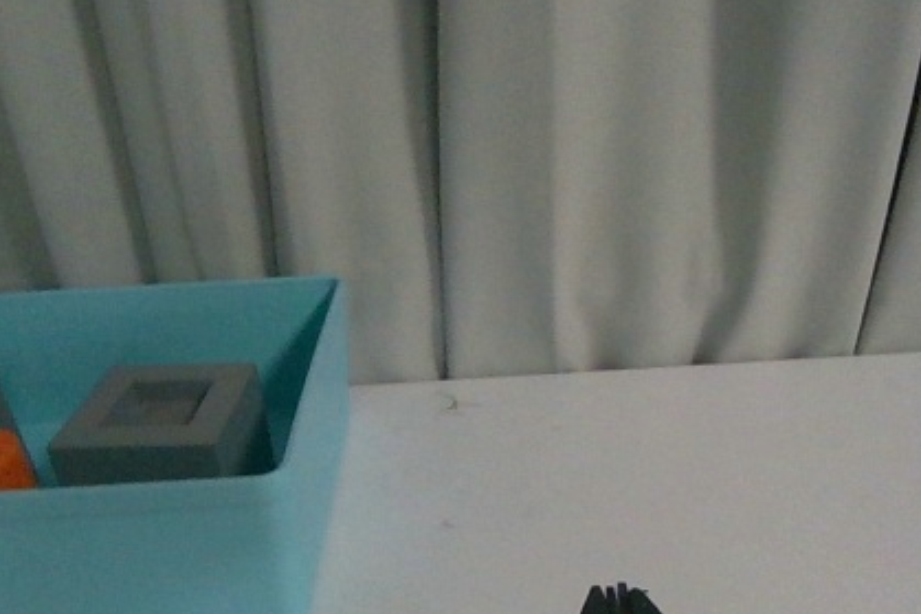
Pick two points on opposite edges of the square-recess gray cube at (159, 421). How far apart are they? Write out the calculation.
True size ≈ 11.1 cm
Edges: (63, 427), (265, 416)
Size in the image = √((265 - 63)² + (427 - 416)²) = 202 px
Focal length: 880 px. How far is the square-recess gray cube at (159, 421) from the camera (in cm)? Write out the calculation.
Depth = focal length · true size / size in the image = 880 · 11.1 / 202 = 48.4 cm
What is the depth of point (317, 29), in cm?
52.9
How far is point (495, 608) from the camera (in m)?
0.473
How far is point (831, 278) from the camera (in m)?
0.653
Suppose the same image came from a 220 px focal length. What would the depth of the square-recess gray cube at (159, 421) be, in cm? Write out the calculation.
Depth = focal length · true size / size in the image = 220 · 11.1 / 202 = 12.1 cm
